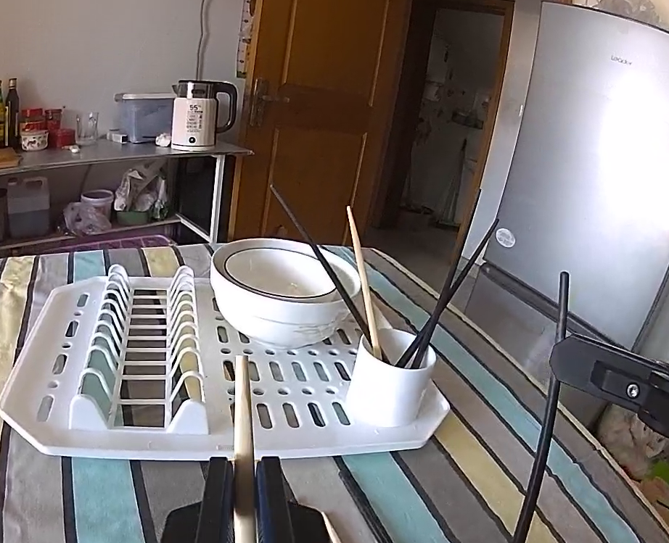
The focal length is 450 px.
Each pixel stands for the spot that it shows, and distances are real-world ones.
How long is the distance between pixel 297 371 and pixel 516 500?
0.243 meters

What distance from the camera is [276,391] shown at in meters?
0.385

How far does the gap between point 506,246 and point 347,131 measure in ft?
3.310

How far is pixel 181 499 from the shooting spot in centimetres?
25.9

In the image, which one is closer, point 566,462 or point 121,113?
point 566,462

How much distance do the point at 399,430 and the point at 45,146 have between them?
1.462m

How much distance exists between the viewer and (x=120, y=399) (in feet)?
1.057

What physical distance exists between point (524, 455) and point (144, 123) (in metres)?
1.515

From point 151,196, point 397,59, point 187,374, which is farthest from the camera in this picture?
point 397,59

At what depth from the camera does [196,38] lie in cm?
162.2

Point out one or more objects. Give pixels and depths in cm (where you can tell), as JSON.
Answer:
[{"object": "light wooden chopstick", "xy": [246, 420]}, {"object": "white dish rack", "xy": [181, 435], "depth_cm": 30.1}, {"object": "black chopstick", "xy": [543, 428]}, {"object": "silver fridge", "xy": [609, 174], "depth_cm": 90.0}, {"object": "white cup", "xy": [391, 388], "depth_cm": 35.3}]

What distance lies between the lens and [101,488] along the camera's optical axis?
0.808ft

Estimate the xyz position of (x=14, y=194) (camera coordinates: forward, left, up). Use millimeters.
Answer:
(1229, 1062, 317)

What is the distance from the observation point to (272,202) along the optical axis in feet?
5.837

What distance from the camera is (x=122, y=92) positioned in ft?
4.912

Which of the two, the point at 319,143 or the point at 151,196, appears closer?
the point at 151,196

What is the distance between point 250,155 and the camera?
63.55 inches

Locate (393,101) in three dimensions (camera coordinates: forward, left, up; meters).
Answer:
(2.017, -0.304, 0.811)
